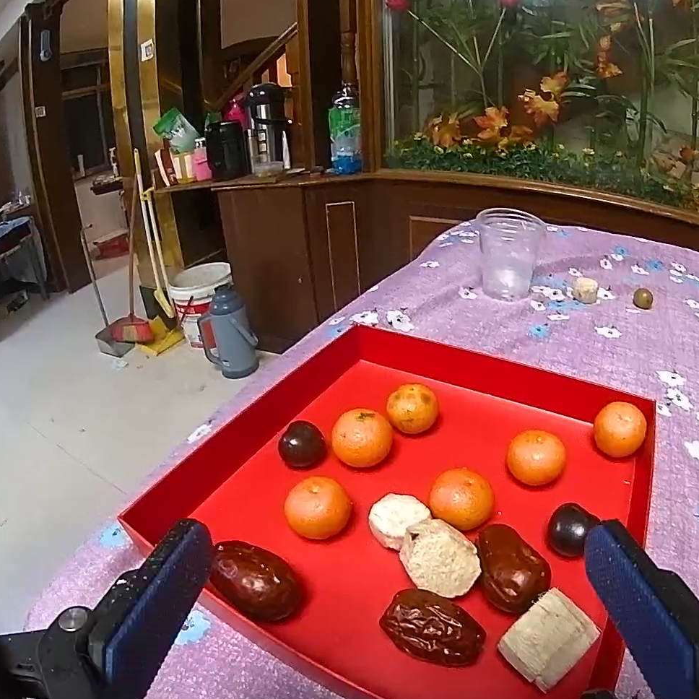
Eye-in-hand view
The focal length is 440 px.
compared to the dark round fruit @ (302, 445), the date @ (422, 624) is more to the right in this shot.
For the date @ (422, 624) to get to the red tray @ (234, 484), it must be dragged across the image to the left.
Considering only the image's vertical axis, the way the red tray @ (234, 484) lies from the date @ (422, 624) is up.
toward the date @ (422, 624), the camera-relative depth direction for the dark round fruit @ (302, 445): closer
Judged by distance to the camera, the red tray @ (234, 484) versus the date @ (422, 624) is farther.
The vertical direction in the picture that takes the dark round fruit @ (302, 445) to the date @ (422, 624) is down.
